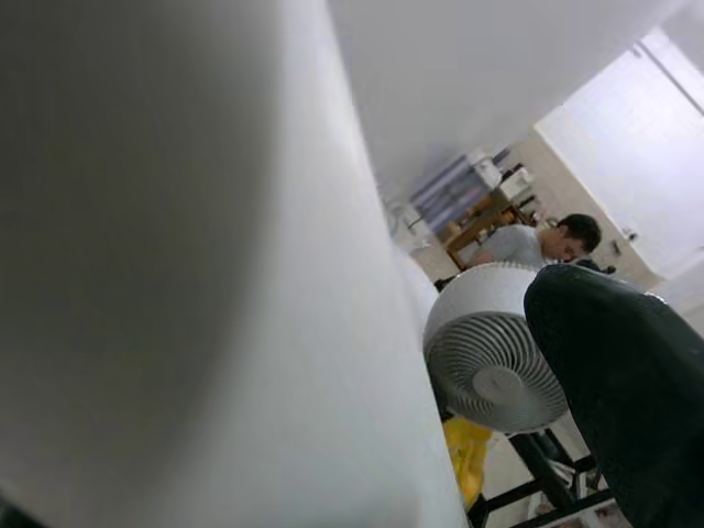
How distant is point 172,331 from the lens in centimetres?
11.0

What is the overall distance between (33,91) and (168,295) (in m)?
0.06

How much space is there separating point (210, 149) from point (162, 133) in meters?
0.01

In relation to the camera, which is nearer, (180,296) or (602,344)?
(602,344)

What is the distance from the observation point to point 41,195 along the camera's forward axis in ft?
0.34

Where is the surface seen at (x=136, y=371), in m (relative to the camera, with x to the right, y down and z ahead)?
(-0.071, 0.035, 0.145)

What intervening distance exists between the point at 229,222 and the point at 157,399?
0.244 feet

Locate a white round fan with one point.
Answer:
(490, 358)

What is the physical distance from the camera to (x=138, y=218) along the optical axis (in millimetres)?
105

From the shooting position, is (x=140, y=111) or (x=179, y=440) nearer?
(x=140, y=111)

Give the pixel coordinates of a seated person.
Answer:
(539,243)

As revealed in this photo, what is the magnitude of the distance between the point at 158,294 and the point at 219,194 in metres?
0.03

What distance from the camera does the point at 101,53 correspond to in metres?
0.11

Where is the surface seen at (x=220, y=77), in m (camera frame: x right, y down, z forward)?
(-0.035, -0.048, 0.116)

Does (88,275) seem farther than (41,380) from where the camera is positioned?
No

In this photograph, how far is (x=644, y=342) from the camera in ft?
0.23

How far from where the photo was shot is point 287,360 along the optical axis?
120 millimetres

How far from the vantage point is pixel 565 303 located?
85 millimetres

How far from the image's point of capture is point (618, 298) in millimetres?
77
